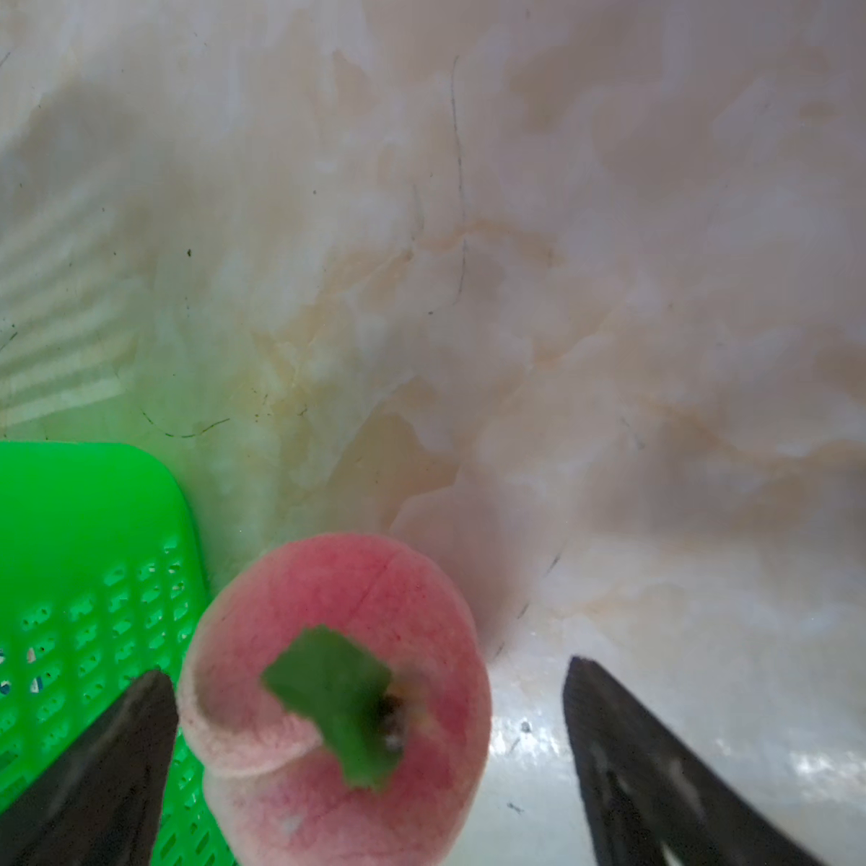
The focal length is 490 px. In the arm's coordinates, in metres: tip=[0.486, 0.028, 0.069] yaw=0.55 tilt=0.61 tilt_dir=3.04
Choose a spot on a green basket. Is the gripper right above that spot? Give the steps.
Green basket: at (25, 548)
Spot straight below the gripper: (371, 695)
Gap right in the image ≈ -0.093 m
Gap up in the image ≈ 0.016 m
Image right, in the arm's axes = (cos(yaw), sin(yaw)) = (cos(0.55), sin(0.55)) = (0.853, 0.523)
Image up, in the arm's axes = (-sin(yaw), cos(yaw)) = (-0.523, 0.853)
Move = gap right × image right + gap up × image up = -0.093 × (0.853, 0.523) + 0.016 × (-0.523, 0.853) = (-0.088, -0.035) m
Goal = tip + move = (0.486, 0.028) + (-0.088, -0.035) = (0.398, -0.007) m
Length of the move = √((-0.088)² + (-0.035)²) = 0.095 m
Lined up (within 0.02 m)? 0.095 ≥ 0.02, so no
